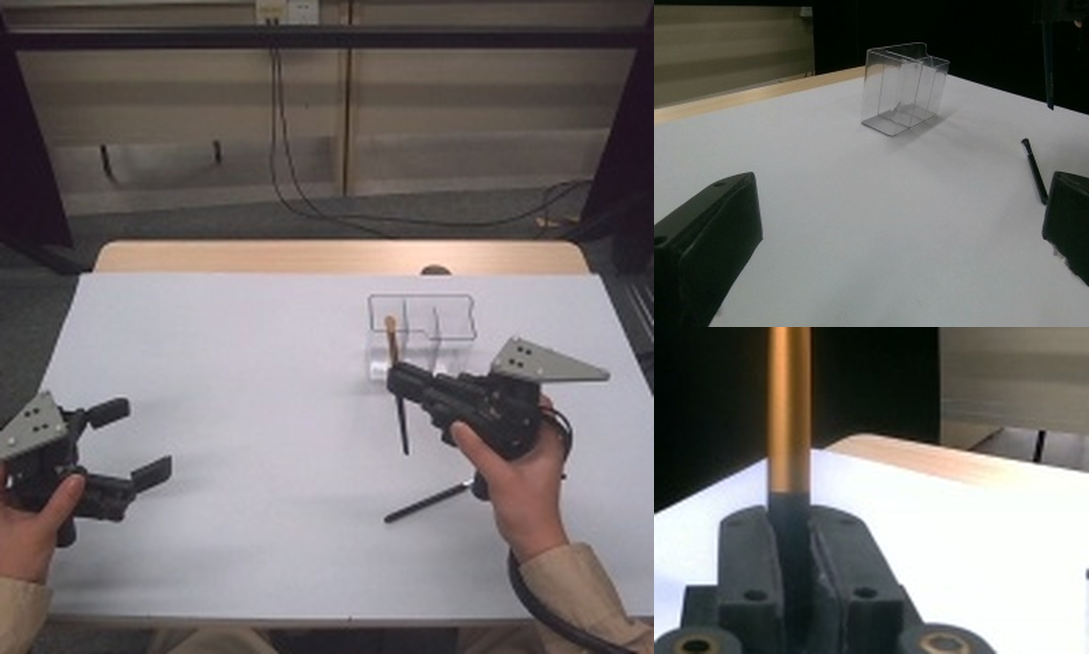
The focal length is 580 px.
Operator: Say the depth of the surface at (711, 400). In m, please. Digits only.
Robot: 1.52
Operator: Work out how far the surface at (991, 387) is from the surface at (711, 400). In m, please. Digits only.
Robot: 0.80
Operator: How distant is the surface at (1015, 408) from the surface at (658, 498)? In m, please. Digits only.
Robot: 1.02
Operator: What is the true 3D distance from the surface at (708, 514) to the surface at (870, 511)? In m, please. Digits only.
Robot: 0.15
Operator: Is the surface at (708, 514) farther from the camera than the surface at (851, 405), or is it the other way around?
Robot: surface at (851, 405)
